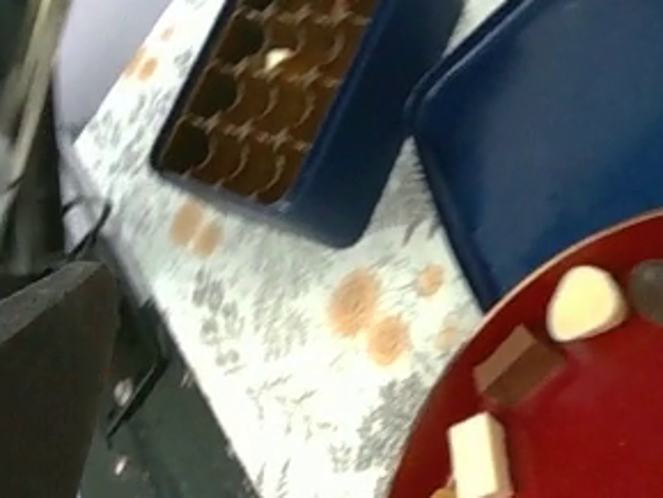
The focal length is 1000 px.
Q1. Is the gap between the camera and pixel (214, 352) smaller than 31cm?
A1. no

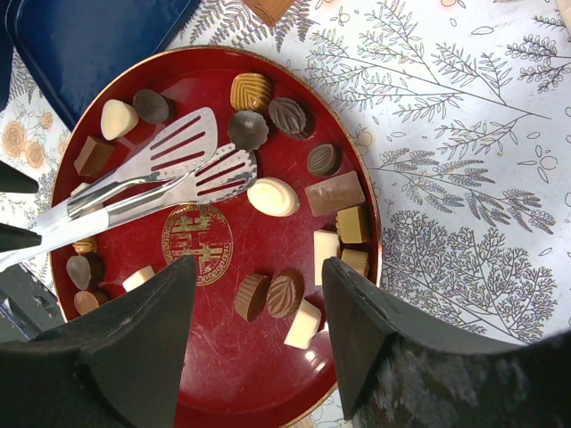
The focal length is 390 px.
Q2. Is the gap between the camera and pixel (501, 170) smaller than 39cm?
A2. yes

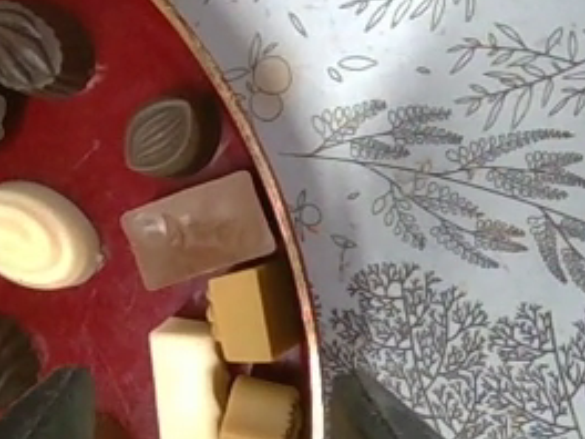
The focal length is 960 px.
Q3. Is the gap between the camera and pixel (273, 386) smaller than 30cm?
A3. yes

